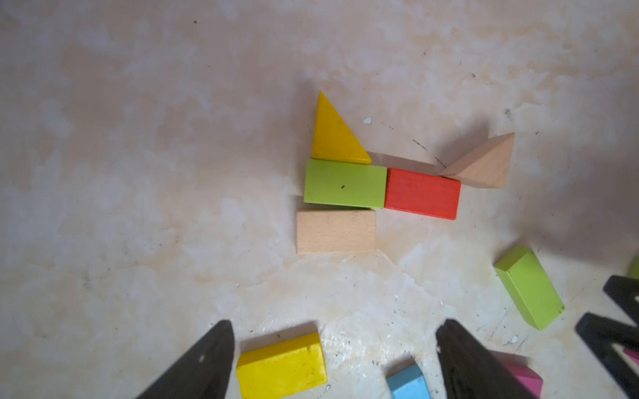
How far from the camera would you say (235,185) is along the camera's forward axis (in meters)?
0.192

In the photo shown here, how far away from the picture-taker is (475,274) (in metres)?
0.211

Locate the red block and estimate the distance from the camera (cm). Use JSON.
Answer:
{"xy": [422, 192], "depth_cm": 18.9}

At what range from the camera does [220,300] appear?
7.68 inches

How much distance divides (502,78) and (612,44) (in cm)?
11.9

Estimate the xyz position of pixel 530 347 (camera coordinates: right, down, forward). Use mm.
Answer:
(188, 123, 218)

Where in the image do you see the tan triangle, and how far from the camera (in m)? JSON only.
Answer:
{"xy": [483, 165], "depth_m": 0.177}

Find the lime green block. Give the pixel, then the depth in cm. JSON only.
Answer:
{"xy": [344, 183], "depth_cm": 18.4}

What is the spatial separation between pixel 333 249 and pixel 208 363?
0.115 metres

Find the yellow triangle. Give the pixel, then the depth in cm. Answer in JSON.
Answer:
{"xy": [333, 135], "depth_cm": 16.8}

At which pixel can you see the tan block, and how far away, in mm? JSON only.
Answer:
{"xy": [336, 231], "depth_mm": 186}

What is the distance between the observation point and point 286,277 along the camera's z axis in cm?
19.8

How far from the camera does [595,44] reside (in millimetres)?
211

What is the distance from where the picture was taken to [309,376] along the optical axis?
0.187 m

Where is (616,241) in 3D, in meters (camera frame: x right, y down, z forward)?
(0.278, 0.037, 0.221)

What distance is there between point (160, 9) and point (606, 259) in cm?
42.0

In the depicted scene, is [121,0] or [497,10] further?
[497,10]

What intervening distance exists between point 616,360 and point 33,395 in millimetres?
358

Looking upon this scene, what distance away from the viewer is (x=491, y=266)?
212mm

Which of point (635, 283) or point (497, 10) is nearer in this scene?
point (635, 283)

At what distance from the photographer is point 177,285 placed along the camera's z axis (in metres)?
0.192
